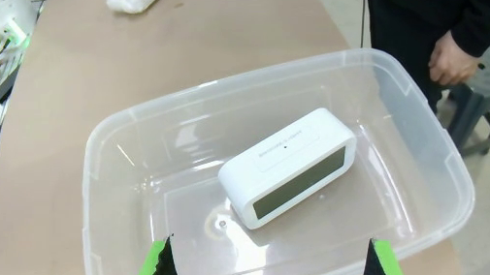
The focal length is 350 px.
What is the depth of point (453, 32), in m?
0.521
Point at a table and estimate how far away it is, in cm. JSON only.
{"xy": [86, 53], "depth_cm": 57.7}
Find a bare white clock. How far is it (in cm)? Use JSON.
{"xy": [287, 167], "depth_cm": 31.9}
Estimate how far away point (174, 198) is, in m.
0.396
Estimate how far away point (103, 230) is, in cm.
30.6
